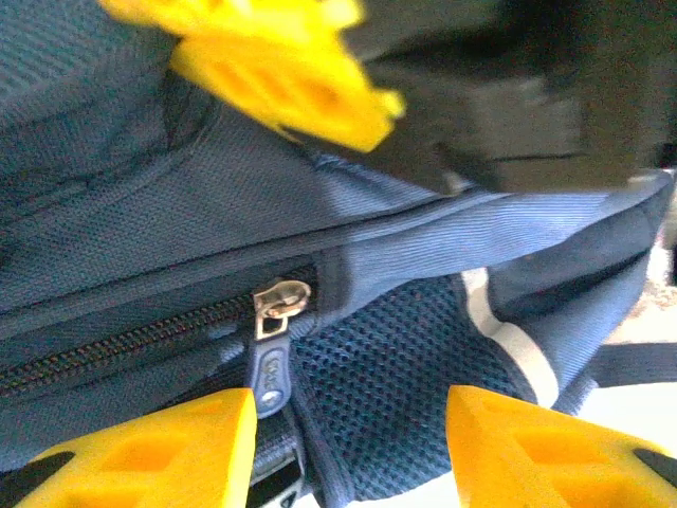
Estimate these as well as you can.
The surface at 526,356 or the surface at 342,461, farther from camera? the surface at 526,356
